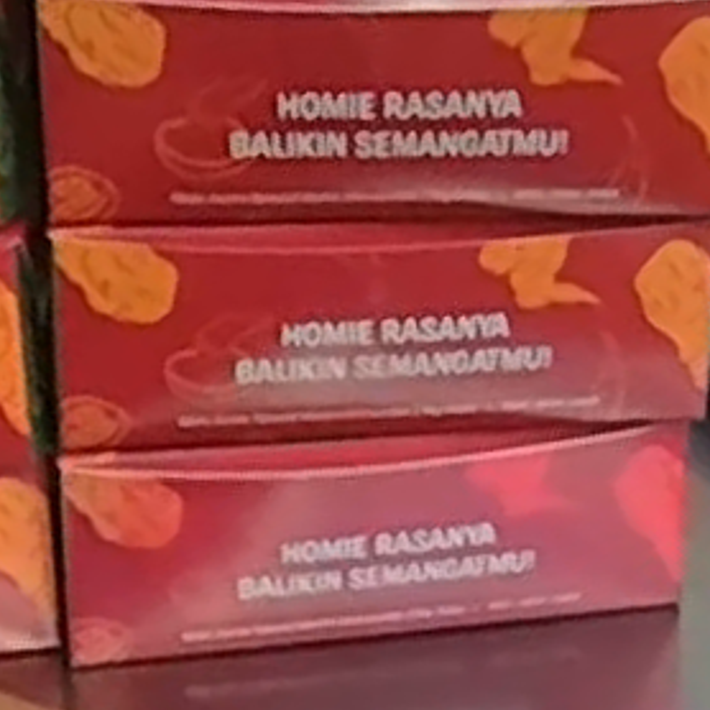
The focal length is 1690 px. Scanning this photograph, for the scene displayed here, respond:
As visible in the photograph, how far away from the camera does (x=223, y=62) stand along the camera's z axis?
0.393 meters

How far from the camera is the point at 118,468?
440mm

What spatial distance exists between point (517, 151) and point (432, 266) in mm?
36

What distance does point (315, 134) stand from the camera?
404mm

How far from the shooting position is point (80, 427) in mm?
441

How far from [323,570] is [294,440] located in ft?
0.130

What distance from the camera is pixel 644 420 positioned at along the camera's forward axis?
45.5 cm

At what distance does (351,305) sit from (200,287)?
0.037m

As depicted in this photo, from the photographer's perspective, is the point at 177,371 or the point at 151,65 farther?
the point at 177,371

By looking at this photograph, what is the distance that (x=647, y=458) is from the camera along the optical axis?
46.1 centimetres

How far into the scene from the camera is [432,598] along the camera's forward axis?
467 mm

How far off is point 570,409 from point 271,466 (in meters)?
0.081

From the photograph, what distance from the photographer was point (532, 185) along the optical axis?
41.4 centimetres

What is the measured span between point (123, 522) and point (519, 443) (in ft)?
0.345

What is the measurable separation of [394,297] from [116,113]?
0.080 meters

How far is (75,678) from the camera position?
0.469 m

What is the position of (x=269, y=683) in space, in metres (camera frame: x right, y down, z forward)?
(-0.023, 0.090, 0.471)

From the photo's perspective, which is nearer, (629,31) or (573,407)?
(629,31)

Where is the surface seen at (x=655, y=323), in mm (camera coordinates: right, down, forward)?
(79, -8, 441)

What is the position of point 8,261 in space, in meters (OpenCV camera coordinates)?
(-0.083, -0.023, 0.417)
